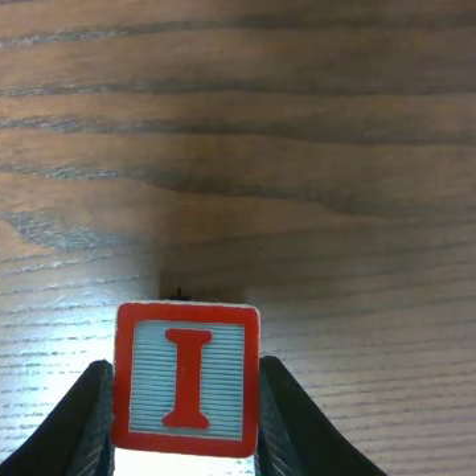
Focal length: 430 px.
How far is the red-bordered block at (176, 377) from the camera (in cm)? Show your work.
True span ≈ 2.8 cm
Edges: (115, 375), (256, 381)
Span in pixels = √((256 − 115)² + (381 − 375)²) = 141 px
Distance from the camera = focal length × true span / span in pixels = 430 × 2.8 / 141 = 8.5 cm
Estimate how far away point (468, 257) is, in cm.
12.3
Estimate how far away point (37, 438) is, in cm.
6.5
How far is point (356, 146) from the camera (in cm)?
12.2
